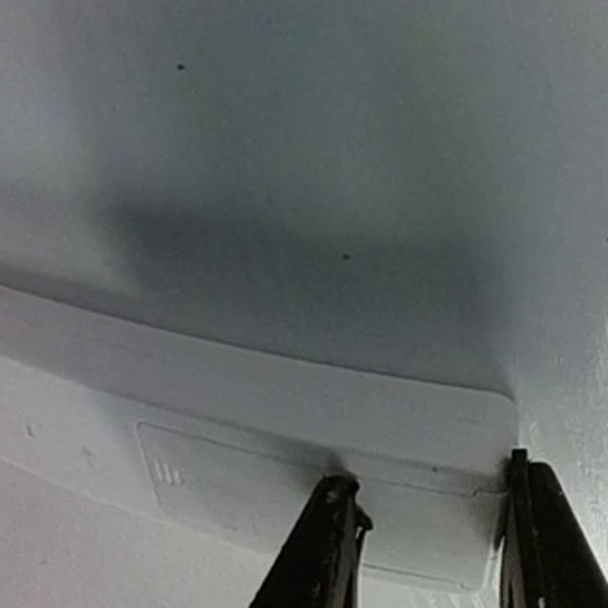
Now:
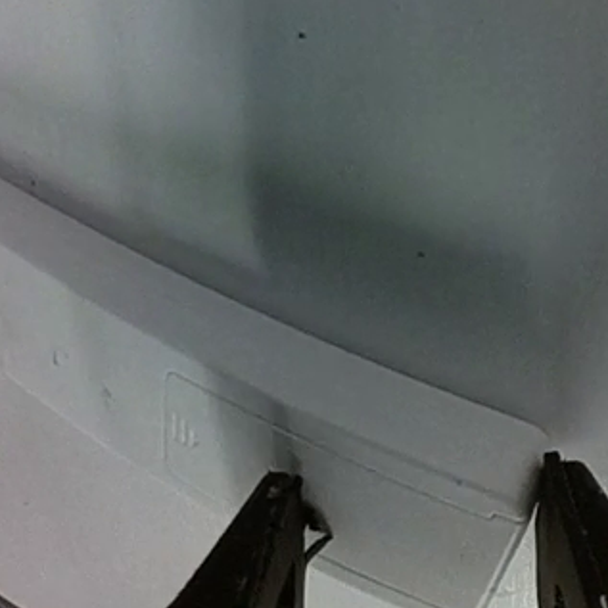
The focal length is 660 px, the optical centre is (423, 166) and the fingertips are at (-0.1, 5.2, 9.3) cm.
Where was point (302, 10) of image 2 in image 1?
[176, 42]
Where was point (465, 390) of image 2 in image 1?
[431, 374]
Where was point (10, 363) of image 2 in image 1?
out of view
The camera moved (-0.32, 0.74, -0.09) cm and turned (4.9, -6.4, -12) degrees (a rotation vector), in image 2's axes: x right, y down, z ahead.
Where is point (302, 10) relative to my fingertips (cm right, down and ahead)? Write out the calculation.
Match in image 1: (176, 42)
Lens distortion: too large to triangulate
Estimated depth ≈ 9.7 cm
Right of the camera = (x - centre x) · depth / focal length = (302 - 423) · 9.7 / 660 = -1.8 cm
Down from the camera = (y - centre y) · depth / focal length = (10 - 166) · 9.7 / 660 = -2.3 cm
Offset = (right, down, depth) - fingertips = (-1.8, -2.3, 9.7) - (-0.1, 5.2, 9.3) = (-1.7, -7.5, 0.4) cm
Is that point where the fingertips would close? no
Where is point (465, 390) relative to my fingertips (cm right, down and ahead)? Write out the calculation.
Match in image 1: (431, 374)
Lens distortion: small
Without the rotation = (431, 374) rotated by (-4.9, 6.4, 12) degrees = (455, 443)
Parallax in y = 443 - 390 = 53 px
Pixels from centre = 443 - 166 = 277 px
Depth = (focal length · move down - pixels from centre · move ahead) / parallax = (660 · 0.74 - 277 · (-0.09)) / 53 = (488.4 - (-24.93)) / 53 = 513.33 / 53 = 9.7 cm
Right of the camera = (x - centre x) · depth / focal length = (465 - 423) · 9.7 / 660 = 0.6 cm
Down from the camera = (y - centre y) · depth / focal length = (390 - 166) · 9.7 / 660 = 3.3 cm
Offset = (right, down, depth) - fingertips = (0.6, 3.3, 9.7) - (-0.1, 5.2, 9.3) = (0.7, -1.9, 0.4) cm
Is that point where the fingertips would close? maybe
